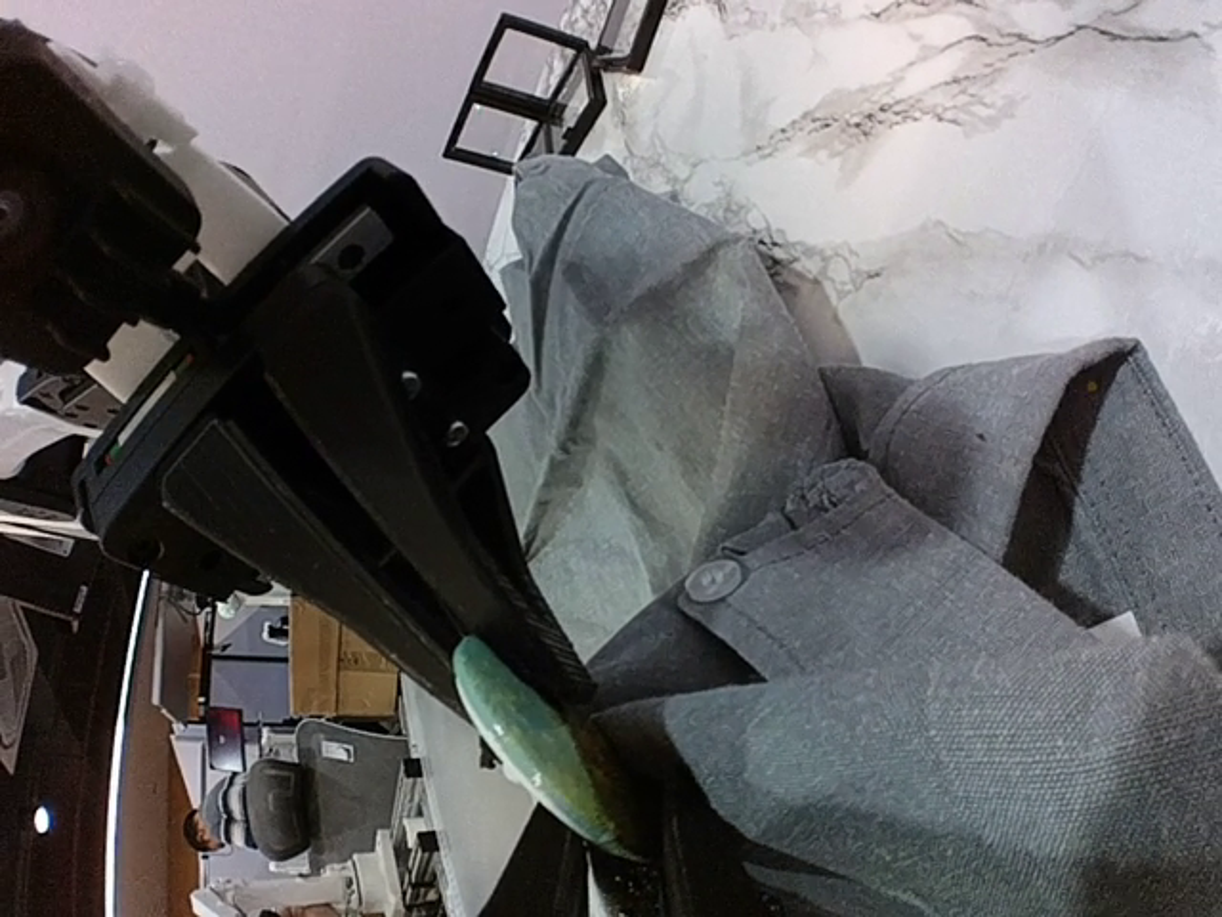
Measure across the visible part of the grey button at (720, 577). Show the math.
Actual span ≈ 1.2 cm
Opposite edges: (688, 594), (741, 568)
Span in pixels = √((741 - 688)² + (594 - 568)²) = 59 px
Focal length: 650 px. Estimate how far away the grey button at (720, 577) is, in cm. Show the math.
Distance from the camera = focal length × actual span / span in pixels = 650 × 1.2 / 59 = 13.2 cm
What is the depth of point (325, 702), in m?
0.91
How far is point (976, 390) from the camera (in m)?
0.12
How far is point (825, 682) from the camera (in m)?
0.09
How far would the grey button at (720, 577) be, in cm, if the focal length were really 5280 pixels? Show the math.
Distance from the camera = focal length × actual span / span in pixels = 5280 × 1.2 / 59 = 107.4 cm
